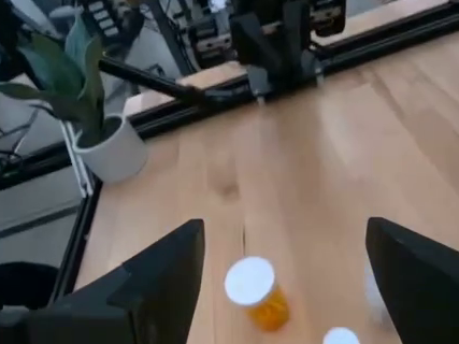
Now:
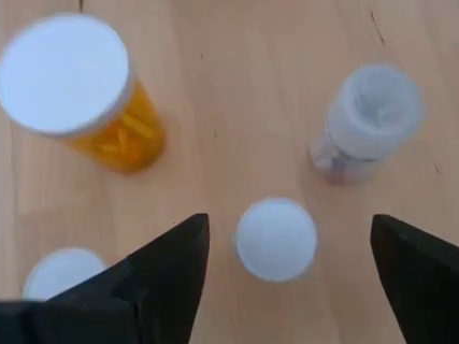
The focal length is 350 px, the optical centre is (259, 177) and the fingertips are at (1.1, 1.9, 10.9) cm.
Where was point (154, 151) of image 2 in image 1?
[284, 318]
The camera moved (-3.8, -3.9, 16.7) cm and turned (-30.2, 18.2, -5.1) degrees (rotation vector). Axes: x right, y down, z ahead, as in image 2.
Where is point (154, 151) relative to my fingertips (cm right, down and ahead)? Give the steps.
In image 1: (284, 318)
Lens distortion: small
With the camera's turn undone = (284, 318) rotated by (30.2, -18.2, 5.1) degrees = (166, 123)
Shift in y = 123 - 151 = -28 px
Pixels from centre = 123 - 177 = -54 px
Depth = (focal length · move down - pixels from centre · move ahead) / shift = (350 · (-3.9) - (-54) · 16.7) / (-28) = (-1365 - (-901.8)) / (-28) = -463.2 / (-28) = 16.5 cm
Right of the camera = (x - centre x) · depth / focal length = (154 - 259) · 16.5 / 350 = -5.0 cm
Down from the camera = (y - centre y) · depth / focal length = (151 - 177) · 16.5 / 350 = -1.2 cm
Offset = (right, down, depth) - fingertips = (-5.0, -1.2, 16.5) - (1.1, 1.9, 10.9) = (-6.1, -3.1, 5.6) cm
Would the fingertips close on that exact spot? no
